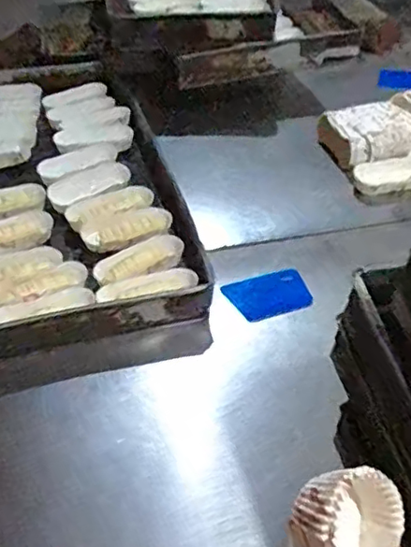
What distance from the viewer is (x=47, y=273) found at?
3.178ft

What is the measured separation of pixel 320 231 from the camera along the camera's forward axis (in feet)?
3.700

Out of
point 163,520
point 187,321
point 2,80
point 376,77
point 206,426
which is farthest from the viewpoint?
point 376,77

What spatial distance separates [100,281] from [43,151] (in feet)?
1.434

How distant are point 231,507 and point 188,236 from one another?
1.534ft

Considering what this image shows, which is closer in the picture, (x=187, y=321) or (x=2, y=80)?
(x=187, y=321)

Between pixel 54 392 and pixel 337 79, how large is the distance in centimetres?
126.8

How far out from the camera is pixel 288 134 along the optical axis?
1340 millimetres

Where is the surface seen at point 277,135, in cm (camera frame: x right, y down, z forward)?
(15.7, -30.2, 135.5)

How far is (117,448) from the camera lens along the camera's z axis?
2.458ft

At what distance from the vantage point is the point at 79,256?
101.4 centimetres

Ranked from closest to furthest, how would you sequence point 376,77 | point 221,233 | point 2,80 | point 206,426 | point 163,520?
1. point 163,520
2. point 206,426
3. point 221,233
4. point 2,80
5. point 376,77

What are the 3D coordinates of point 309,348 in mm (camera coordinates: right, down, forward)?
(153, 112, 881)

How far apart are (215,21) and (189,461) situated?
1.019 meters

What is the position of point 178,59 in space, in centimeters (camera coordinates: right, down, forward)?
(-6.4, -48.7, 141.2)

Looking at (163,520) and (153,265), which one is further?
(153,265)

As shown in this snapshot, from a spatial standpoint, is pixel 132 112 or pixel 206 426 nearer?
pixel 206 426

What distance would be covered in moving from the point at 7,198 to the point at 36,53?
63.4 cm

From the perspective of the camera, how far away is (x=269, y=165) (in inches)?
50.32

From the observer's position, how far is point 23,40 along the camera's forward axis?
5.125ft

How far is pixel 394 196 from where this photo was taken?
1.176 metres

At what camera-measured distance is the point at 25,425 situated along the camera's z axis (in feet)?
2.547

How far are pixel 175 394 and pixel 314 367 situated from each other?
0.664 feet
